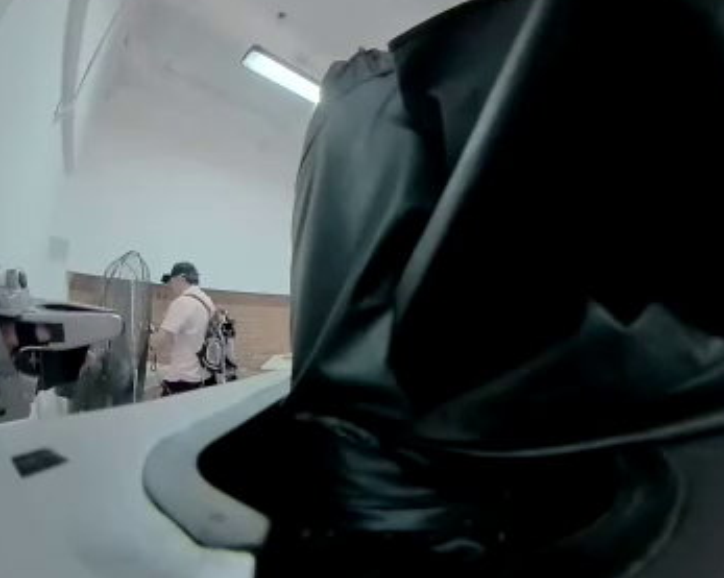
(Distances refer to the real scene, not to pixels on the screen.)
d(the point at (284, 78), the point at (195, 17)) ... 0.85 meters
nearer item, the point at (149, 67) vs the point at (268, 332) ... The point at (149, 67)
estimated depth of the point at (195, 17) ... 1.61 meters
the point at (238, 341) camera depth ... 3.24 meters
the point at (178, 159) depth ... 2.52 meters
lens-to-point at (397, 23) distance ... 1.77 meters
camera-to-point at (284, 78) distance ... 1.80 meters
